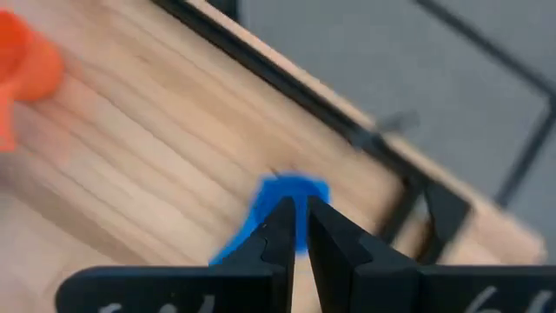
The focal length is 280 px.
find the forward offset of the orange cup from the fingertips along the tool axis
0.203 meters in the pointing direction.
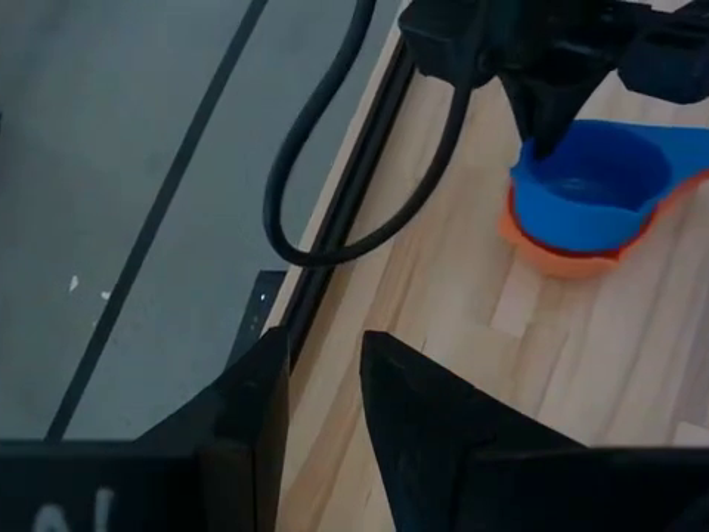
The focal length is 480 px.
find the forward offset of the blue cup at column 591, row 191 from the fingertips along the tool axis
0.220 meters in the pointing direction.
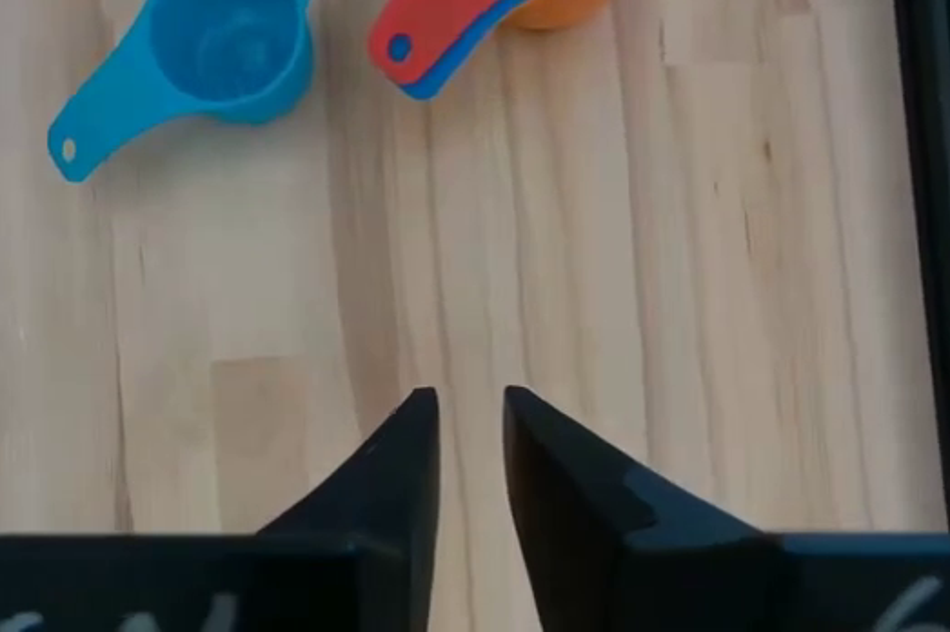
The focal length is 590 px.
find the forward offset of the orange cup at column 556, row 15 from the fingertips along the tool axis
0.203 meters in the pointing direction.
